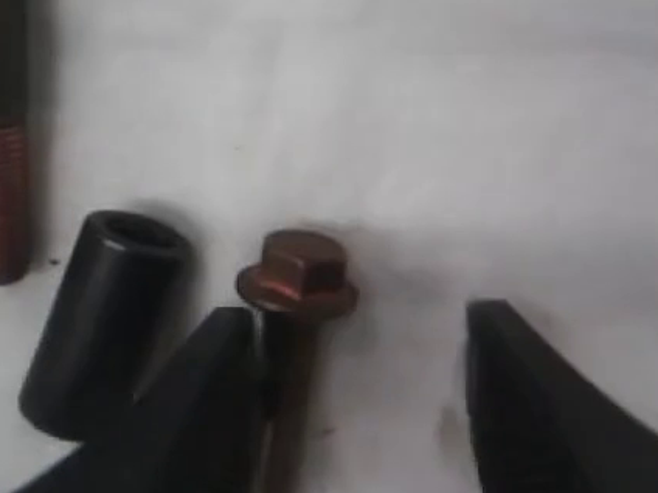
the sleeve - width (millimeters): 17
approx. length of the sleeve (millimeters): 37
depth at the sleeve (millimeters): 121
